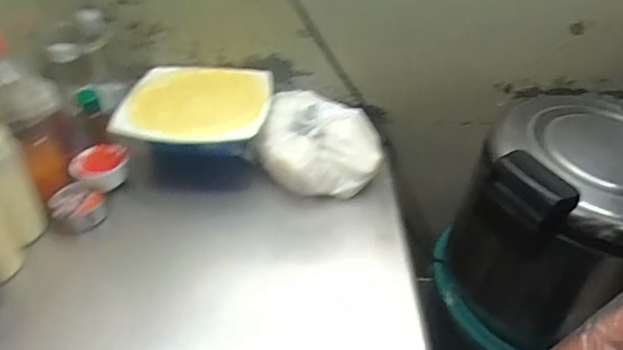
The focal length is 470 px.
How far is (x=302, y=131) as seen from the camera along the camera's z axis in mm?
753

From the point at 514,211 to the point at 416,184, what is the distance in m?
0.37

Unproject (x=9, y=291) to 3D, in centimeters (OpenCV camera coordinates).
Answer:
(-40.6, 15.6, 63.6)

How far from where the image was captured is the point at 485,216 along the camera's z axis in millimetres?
759

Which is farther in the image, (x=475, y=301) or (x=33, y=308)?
(x=475, y=301)

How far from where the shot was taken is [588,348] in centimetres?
49.4

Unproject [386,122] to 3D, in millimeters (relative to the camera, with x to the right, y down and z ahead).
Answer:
(158, -110, 992)

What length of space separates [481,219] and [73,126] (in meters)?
0.69

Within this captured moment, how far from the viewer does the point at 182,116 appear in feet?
2.51

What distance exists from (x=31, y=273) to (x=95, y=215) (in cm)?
11.4

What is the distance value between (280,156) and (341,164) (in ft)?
0.31

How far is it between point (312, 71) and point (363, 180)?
26.0 cm

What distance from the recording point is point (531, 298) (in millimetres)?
810

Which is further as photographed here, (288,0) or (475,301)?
(475,301)

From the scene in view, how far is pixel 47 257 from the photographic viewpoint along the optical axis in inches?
26.46

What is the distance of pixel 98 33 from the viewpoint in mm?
842

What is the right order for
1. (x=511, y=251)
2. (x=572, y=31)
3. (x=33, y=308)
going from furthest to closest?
1. (x=572, y=31)
2. (x=511, y=251)
3. (x=33, y=308)

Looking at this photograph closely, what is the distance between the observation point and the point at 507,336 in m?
0.86

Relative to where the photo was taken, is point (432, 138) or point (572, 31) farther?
point (432, 138)

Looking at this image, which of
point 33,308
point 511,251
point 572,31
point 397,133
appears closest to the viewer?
point 33,308

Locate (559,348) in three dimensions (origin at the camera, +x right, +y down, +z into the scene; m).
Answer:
(0.279, 0.196, 0.532)

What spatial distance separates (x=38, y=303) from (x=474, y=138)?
0.87 m

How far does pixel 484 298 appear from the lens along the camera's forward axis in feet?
2.78
